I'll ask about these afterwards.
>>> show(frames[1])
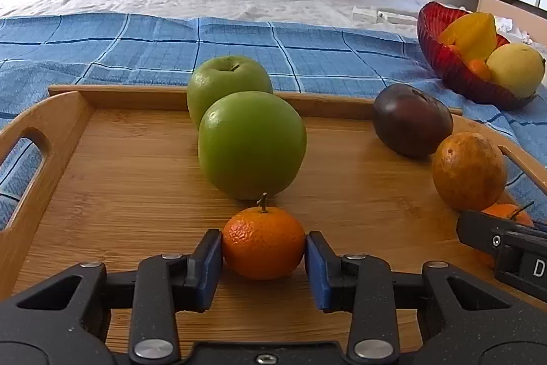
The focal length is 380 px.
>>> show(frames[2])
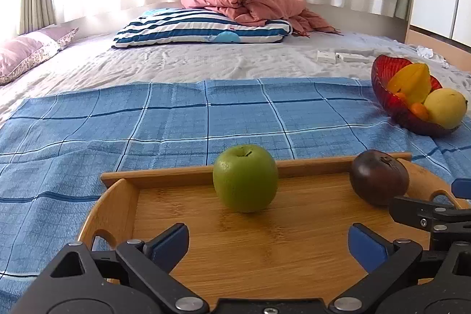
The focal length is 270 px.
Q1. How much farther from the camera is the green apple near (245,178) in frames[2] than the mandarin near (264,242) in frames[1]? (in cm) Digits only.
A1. 7.5

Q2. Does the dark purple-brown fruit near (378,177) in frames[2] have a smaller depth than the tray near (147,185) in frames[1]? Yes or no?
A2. no

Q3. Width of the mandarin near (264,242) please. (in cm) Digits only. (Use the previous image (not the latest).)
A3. 3.4

